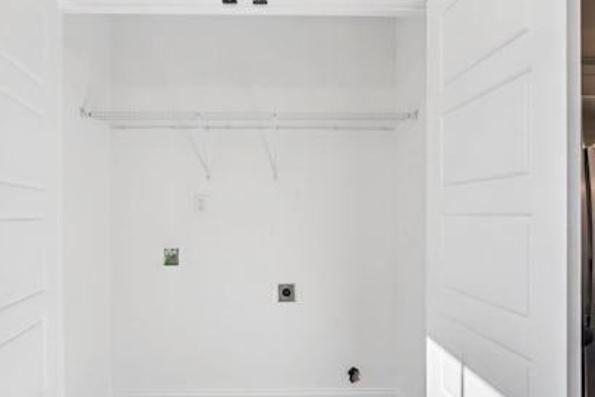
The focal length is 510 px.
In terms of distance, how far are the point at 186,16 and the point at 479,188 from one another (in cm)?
230

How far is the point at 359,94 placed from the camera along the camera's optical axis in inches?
128

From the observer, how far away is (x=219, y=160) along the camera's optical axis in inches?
126

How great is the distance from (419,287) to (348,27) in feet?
5.51

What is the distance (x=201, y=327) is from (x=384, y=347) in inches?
45.9

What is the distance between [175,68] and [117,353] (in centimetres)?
183

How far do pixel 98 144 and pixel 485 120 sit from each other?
220 cm

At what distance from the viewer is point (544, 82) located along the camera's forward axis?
128 cm

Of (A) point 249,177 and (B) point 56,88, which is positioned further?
(A) point 249,177

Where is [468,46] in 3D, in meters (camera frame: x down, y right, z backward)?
(-0.51, 0.57, -1.72)

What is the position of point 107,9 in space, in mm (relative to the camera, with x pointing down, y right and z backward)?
(-781, -786, -2077)

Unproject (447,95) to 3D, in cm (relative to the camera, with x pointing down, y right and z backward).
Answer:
(-38, 55, -191)

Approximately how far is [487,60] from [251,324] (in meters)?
2.22

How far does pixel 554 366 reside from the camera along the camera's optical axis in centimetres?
124

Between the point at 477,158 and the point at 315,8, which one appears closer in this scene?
the point at 477,158

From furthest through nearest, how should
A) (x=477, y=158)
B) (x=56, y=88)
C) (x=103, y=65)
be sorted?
1. (x=103, y=65)
2. (x=56, y=88)
3. (x=477, y=158)

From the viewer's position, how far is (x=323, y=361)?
10.6 feet

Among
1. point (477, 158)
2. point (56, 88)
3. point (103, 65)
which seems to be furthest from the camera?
point (103, 65)

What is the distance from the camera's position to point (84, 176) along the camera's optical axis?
2687mm

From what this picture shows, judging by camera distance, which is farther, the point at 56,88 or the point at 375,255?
the point at 375,255

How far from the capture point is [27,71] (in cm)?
168

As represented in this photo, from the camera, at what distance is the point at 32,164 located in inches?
68.1

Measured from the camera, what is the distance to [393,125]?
128 inches
